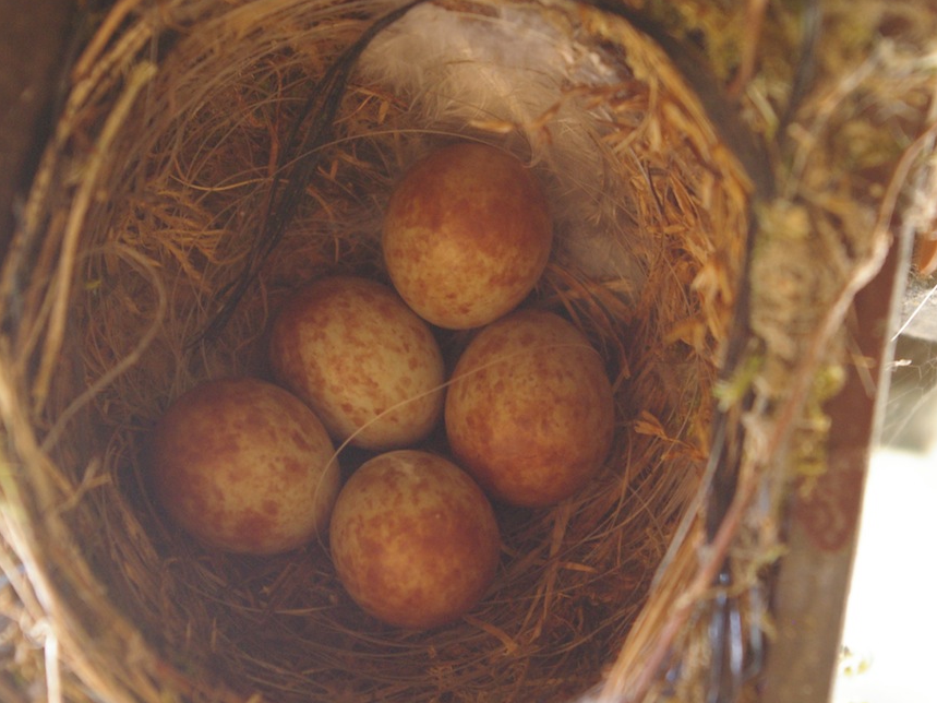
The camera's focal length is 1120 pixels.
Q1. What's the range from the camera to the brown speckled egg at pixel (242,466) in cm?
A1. 9.7

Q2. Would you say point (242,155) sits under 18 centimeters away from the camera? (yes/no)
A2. Yes

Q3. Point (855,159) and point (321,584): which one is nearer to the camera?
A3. point (855,159)

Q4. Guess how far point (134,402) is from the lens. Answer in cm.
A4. 10.2

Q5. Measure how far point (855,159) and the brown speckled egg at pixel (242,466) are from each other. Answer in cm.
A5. 5.5

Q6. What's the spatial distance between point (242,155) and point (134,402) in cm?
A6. 2.5

